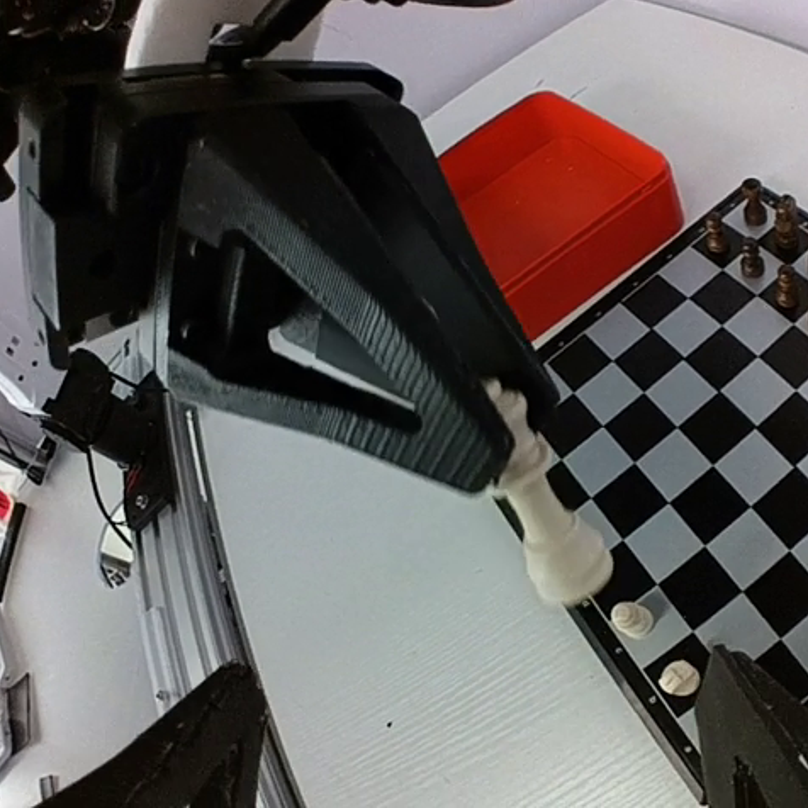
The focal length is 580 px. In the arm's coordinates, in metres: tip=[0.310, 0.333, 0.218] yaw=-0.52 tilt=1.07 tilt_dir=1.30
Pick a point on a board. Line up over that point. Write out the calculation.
Board: pixel (785, 510)
Spot straight below the gripper: (655, 705)
Offset right in the picture ~ 0.080 m
Offset up in the picture ~ 0.087 m
Picture right, in the arm's axes = (cos(yaw), sin(yaw)) = (cos(-0.52), sin(-0.52)) = (0.868, -0.497)
Picture up, in the arm's axes = (-sin(yaw), cos(yaw)) = (0.497, 0.868)
Move = offset right * picture right + offset up * picture up = 0.080 * (0.868, -0.497) + 0.087 * (0.497, 0.868) = (0.113, 0.036) m
Target = tip + move = (0.310, 0.333) + (0.113, 0.036) = (0.423, 0.369) m
Distance to move = sqrt(0.113**2 + 0.036**2) = 0.119 m
Lined up to begin with (within 0.02 m)? 0.119 >= 0.02, so no
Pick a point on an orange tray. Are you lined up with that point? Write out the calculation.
Orange tray: pixel (569, 201)
Spot straight below the gripper: (655, 705)
Offset right in the picture ~ -0.010 m
Offset up in the picture ~ 0.378 m
Picture right, in the arm's axes = (cos(yaw), sin(yaw)) = (cos(-0.52), sin(-0.52)) = (0.868, -0.497)
Picture up, in the arm's axes = (-sin(yaw), cos(yaw)) = (0.497, 0.868)
Move = offset right * picture right + offset up * picture up = -0.010 * (0.868, -0.497) + 0.378 * (0.497, 0.868) = (0.179, 0.333) m
Target = tip + move = (0.310, 0.333) + (0.179, 0.333) = (0.489, 0.666) m
Distance to move = sqrt(0.179**2 + 0.333**2) = 0.378 m
Lined up (within 0.02 m)? 0.378 >= 0.02, so no
